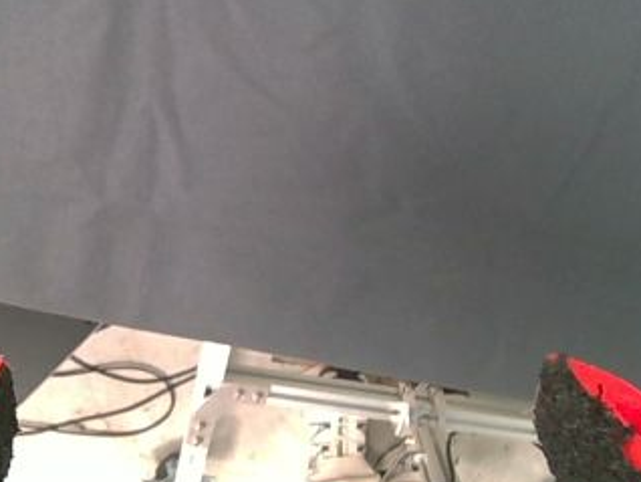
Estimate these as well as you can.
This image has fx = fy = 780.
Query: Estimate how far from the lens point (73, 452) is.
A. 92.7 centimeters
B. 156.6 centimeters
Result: B
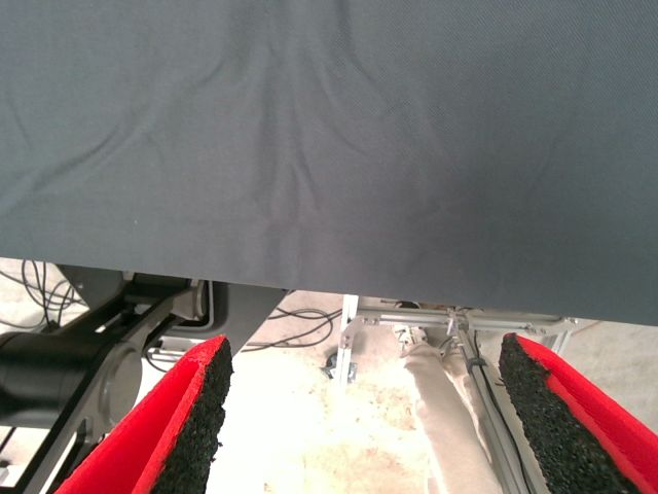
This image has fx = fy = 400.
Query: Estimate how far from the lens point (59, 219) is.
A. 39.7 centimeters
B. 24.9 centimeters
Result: B
